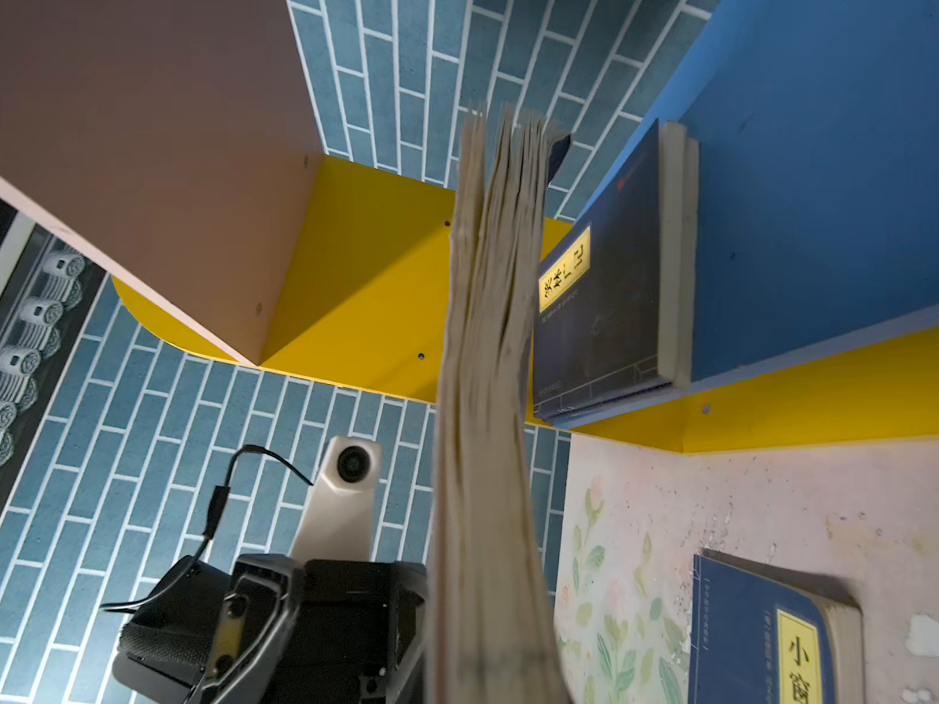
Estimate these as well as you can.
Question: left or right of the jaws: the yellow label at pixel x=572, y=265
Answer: Right.

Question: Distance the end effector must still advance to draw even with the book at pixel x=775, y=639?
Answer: 9.2 cm.

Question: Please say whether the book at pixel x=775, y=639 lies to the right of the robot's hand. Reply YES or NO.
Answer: YES.

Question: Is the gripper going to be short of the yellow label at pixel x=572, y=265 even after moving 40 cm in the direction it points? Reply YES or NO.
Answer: NO.

